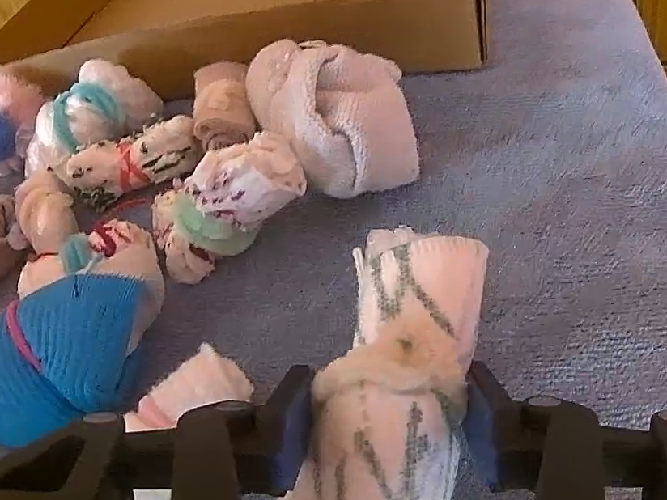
Input: As the camera sees it, how much left or right, up or down, and forward or back does the cardboard box at (309, 11) need to travel to get to the folded white towel roll at (333, 110)?
Output: Right 0.016 m; down 0.055 m; back 0.044 m.
Input: If the gripper fingers can only open to 0.03 m, is the folded white towel roll narrow enough to fit between them? (Y/N)
Output: N.
